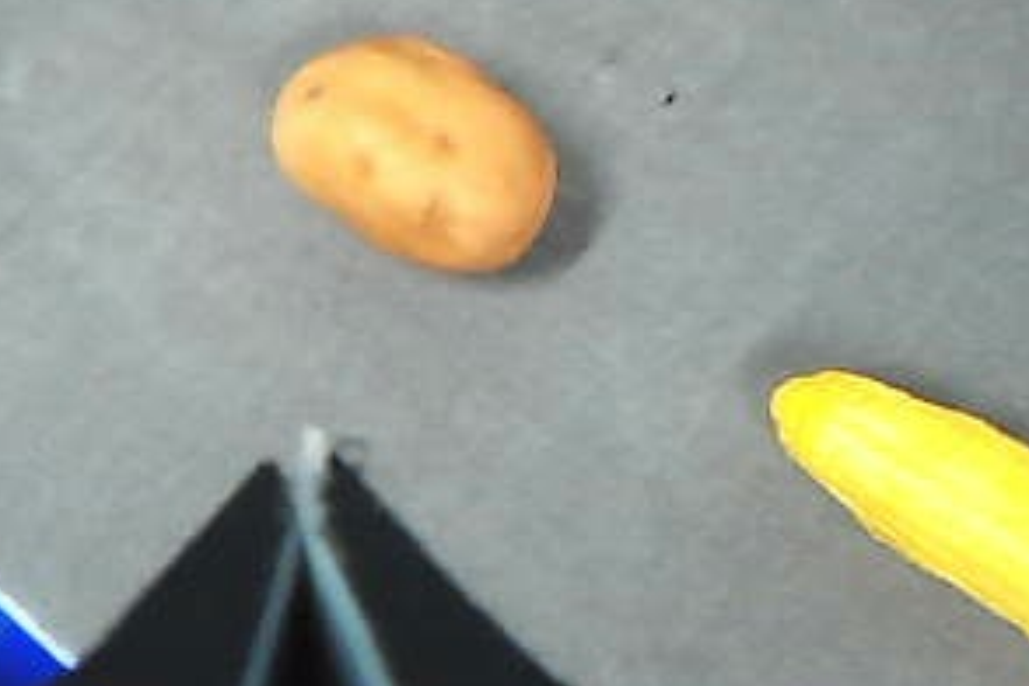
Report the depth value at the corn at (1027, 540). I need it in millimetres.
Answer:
400
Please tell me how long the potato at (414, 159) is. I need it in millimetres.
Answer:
90
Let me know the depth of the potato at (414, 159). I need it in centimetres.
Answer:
45.9
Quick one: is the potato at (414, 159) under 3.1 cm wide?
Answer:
No.
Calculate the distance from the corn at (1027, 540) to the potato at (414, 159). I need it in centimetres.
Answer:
18.9
